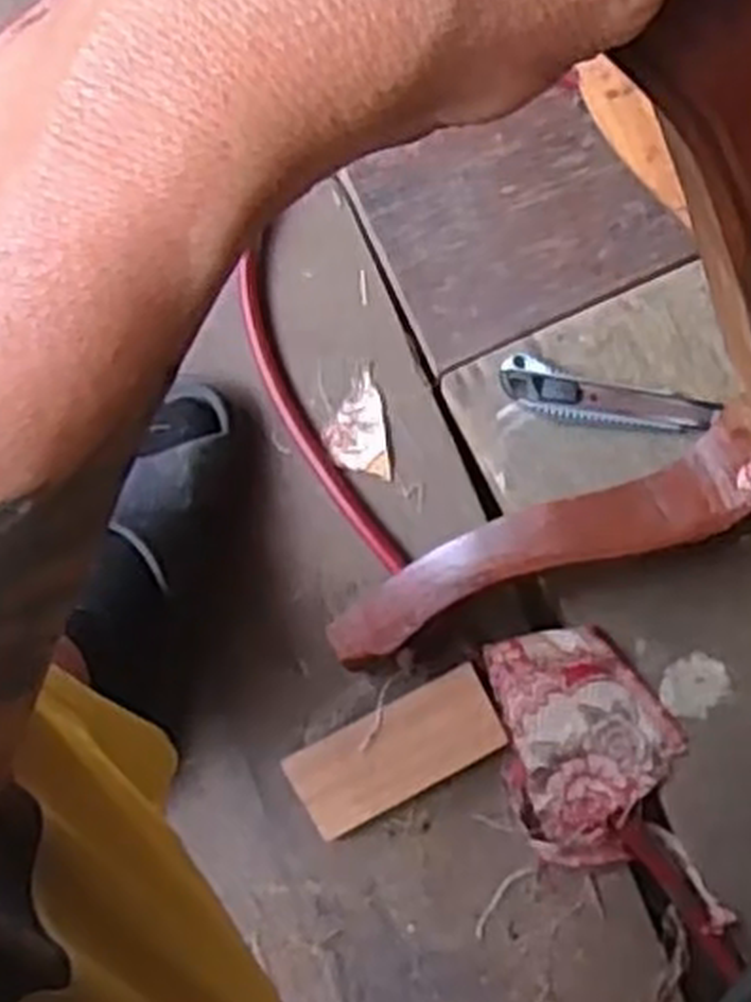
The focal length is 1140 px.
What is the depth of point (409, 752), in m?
0.694
